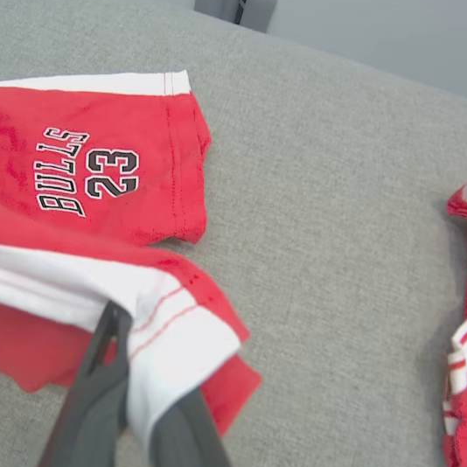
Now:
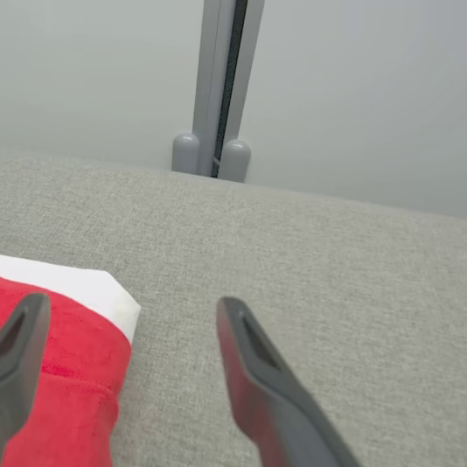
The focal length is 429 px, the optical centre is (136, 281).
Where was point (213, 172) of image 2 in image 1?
[236, 14]
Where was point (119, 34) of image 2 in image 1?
out of view
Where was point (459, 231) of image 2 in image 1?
[435, 101]
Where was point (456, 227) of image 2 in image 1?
[434, 98]
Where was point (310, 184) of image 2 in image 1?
[333, 45]
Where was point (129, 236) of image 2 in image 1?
[129, 66]
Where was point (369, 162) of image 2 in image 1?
[396, 27]
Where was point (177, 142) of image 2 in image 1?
out of view
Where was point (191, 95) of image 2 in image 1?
out of view
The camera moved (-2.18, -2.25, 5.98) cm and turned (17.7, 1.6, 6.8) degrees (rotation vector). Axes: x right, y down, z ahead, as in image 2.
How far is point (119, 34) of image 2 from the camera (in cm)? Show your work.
Same point in image 1: out of view, so can't triangulate
Estimated depth ≈ 52.3 cm
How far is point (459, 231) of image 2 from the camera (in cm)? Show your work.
Same point in image 1: (435, 101)
Lens distortion: too large to triangulate
Estimated depth ≈ 30.2 cm
